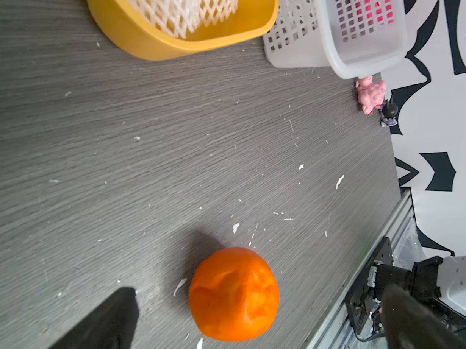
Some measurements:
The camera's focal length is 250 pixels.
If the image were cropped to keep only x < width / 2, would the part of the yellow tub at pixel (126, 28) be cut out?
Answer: no
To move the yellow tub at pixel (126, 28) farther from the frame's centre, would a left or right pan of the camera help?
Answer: right
